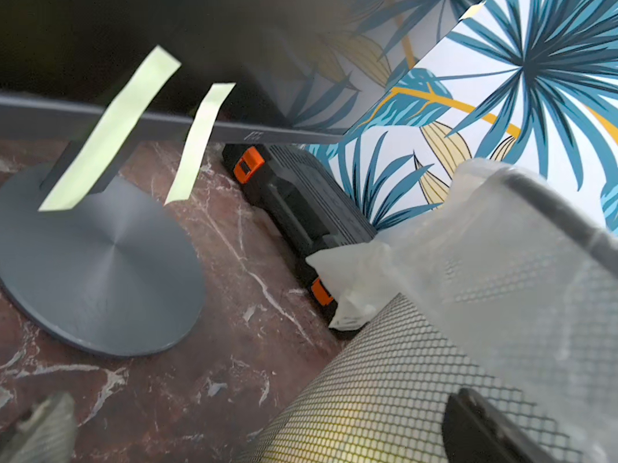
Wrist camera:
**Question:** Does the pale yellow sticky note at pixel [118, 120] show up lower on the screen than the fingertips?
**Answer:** Nope

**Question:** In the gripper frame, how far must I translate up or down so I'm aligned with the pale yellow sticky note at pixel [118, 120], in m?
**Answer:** 0.040 up

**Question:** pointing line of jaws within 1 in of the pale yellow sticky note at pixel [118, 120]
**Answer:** Nope

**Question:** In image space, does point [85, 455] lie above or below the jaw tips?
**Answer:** Below

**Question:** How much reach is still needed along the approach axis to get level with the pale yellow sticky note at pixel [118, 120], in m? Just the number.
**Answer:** 0.085

